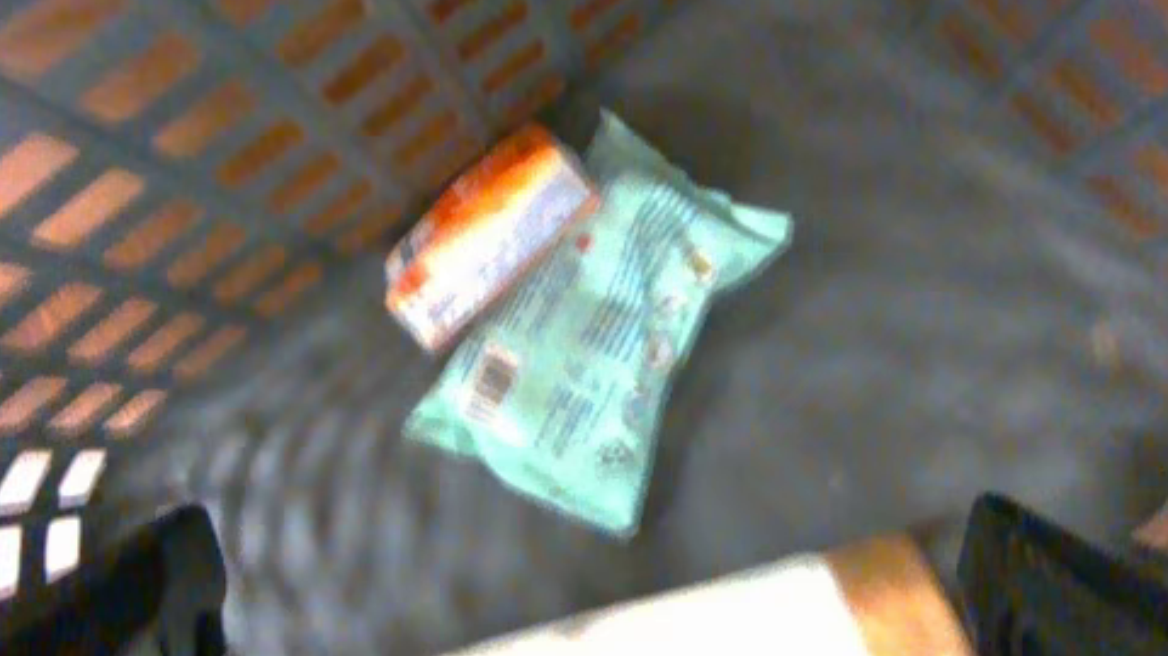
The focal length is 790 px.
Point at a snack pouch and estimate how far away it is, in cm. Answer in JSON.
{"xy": [542, 404], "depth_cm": 25.6}
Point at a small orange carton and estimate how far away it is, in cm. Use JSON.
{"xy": [523, 198], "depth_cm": 24.8}
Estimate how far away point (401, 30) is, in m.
0.211
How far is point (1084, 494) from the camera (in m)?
0.255
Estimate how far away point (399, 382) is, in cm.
29.3
